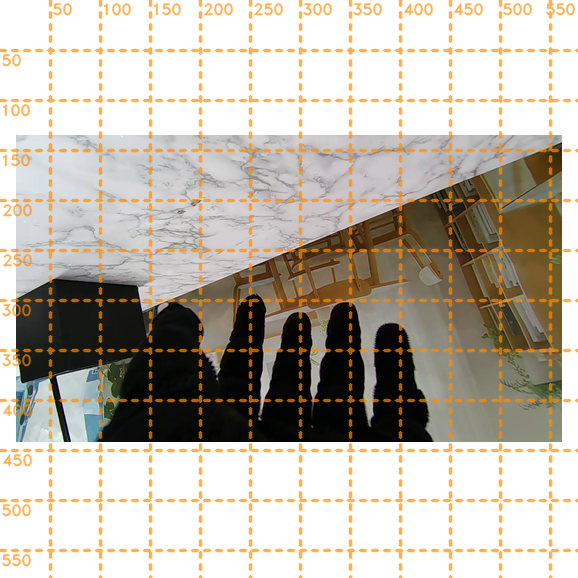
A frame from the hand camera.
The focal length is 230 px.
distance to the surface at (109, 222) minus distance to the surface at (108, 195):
42 millimeters
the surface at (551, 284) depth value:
533 millimeters
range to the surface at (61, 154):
165 millimeters
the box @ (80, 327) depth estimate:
386 millimeters
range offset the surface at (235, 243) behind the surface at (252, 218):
75 millimeters
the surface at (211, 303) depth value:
760 millimeters
